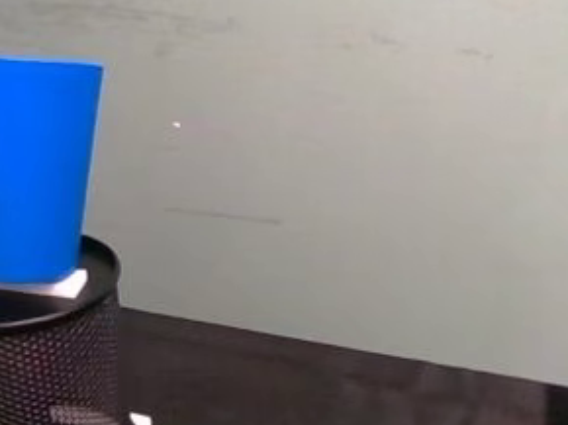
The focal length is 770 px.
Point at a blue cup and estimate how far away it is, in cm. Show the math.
Position in the image: (18, 118)
Endpoints: (3, 280), (18, 60)
Apparent size = sqrt((18 - 3)**2 + (280 - 60)**2) = 221 px
True size ~ 8.0 cm
Distance from the camera = focal length * true size / apparent size = 770 * 8.0 / 221 = 27.9 cm
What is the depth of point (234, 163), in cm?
75.3
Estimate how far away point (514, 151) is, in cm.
66.4
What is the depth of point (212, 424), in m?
0.382
